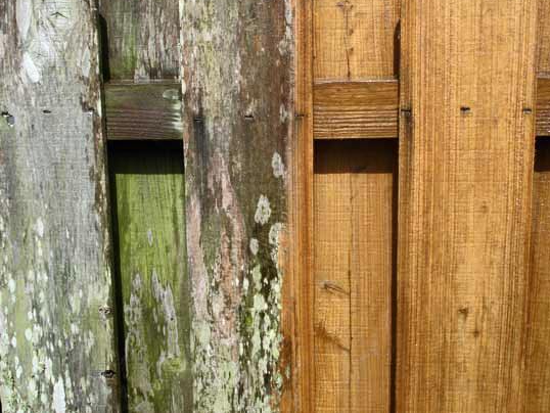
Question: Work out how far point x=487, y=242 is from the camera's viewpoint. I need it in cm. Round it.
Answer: 88cm

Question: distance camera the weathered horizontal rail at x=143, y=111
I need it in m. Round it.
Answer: 0.89m

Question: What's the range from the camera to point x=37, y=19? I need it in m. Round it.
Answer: 0.88m

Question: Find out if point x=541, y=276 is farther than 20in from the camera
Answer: Yes

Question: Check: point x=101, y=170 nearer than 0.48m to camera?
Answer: No

